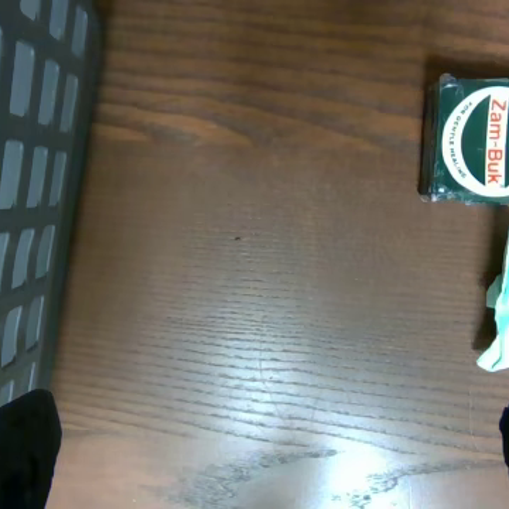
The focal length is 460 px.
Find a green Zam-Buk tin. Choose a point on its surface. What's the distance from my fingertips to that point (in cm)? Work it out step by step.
Where the fingertips would meet: pixel (272, 418), depth ≈ 9.5 cm
Green Zam-Buk tin: pixel (491, 119), depth ≈ 23.2 cm
Ahead = object depth - fingertip depth = 23.2 - 9.5 = 13.7 cm
Right of the fingertips ≈ 11.0 cm
Down from the fingertips ≈ -10.3 cm
Total distance = sqrt(ahead^2 + right^2 + down^2) = sqrt(13.7^2 + 11.0^2 + (-10.3)^2) = 20.4 cm
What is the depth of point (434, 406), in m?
0.273
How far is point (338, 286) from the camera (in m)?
0.270
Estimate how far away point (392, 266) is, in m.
0.266
